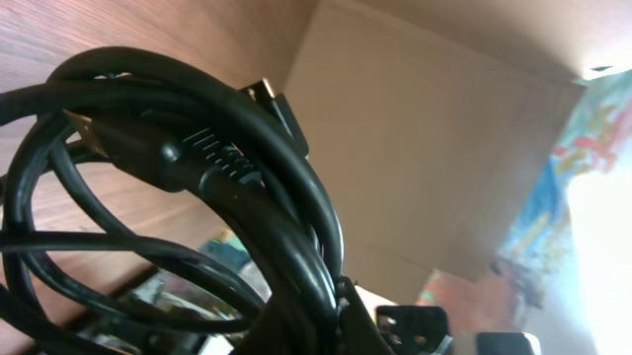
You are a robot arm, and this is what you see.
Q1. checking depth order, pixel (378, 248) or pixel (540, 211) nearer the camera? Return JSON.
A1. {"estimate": "pixel (378, 248)"}

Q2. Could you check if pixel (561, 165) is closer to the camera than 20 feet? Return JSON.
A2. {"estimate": true}

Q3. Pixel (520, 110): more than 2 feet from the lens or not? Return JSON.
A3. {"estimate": true}

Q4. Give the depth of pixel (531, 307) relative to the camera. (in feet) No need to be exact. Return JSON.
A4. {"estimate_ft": 8}

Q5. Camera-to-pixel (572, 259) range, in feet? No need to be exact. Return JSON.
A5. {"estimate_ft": 8}

